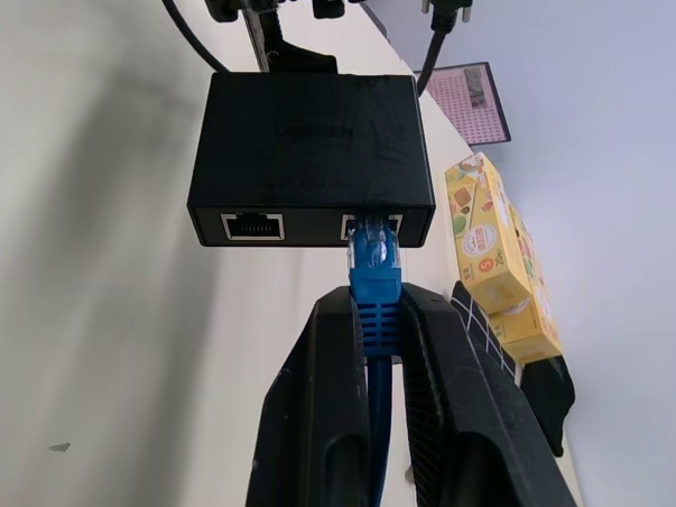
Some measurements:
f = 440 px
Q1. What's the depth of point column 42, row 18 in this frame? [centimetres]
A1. It's 20.5 centimetres away.

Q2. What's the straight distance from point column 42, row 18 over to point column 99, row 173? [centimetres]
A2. Around 8.1 centimetres.

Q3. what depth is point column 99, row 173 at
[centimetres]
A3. 19.7 centimetres or so.

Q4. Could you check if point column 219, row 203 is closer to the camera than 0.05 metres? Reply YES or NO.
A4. NO

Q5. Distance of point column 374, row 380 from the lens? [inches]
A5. Close to 3.5 inches.

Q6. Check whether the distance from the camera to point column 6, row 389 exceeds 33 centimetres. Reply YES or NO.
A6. NO

